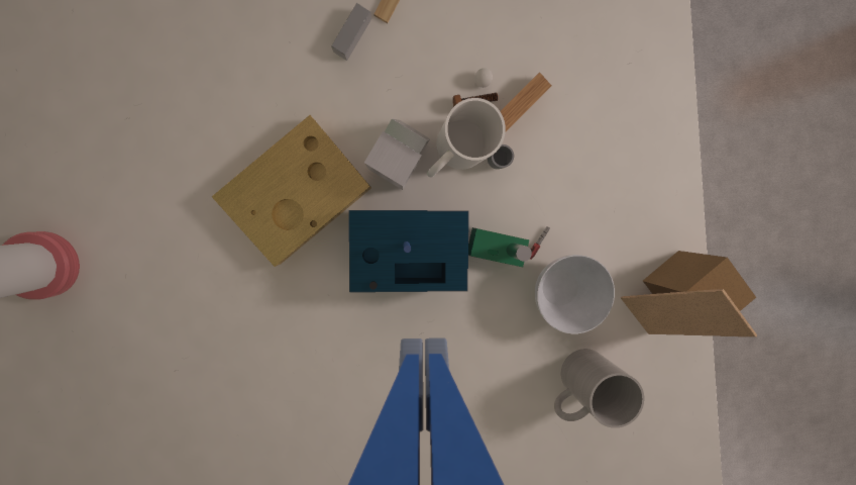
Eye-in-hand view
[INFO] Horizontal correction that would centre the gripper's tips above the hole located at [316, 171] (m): 0.155
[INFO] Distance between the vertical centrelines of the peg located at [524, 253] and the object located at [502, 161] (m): 0.130
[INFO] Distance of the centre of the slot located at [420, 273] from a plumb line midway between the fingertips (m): 0.035
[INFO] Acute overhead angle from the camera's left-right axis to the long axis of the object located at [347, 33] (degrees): 59
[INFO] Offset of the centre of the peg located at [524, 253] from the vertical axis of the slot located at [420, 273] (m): 0.134
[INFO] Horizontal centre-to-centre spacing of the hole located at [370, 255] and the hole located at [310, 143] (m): 0.166
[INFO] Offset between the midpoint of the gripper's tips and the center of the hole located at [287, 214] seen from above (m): 0.163
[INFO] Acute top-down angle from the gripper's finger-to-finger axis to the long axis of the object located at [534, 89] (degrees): 44
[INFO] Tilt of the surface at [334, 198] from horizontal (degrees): 0
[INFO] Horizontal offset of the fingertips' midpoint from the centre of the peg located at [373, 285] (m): 0.060
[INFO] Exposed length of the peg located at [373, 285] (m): 0.006
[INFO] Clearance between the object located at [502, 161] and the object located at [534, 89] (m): 0.011
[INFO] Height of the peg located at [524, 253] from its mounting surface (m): 0.047
